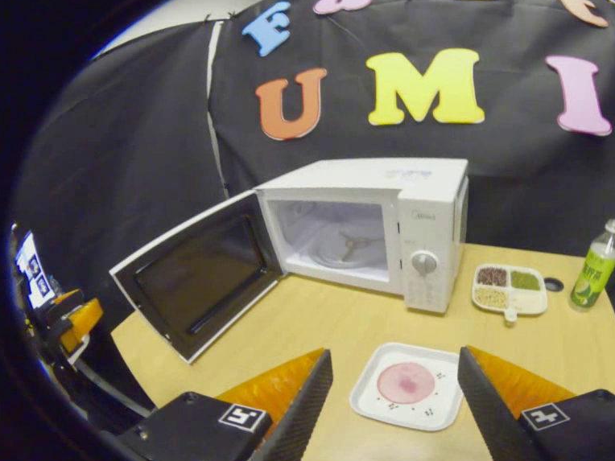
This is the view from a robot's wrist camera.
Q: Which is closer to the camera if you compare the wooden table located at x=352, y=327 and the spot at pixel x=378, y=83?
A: wooden table located at x=352, y=327
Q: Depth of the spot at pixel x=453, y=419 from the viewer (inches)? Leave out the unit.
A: 8.6
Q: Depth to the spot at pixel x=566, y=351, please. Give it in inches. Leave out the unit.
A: 9.2
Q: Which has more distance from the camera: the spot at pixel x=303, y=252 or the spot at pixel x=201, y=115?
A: spot at pixel x=201, y=115
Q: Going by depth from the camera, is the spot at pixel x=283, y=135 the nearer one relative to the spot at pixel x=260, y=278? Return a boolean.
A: false
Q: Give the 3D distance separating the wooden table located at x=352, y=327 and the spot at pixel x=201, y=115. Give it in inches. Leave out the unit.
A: 40.3
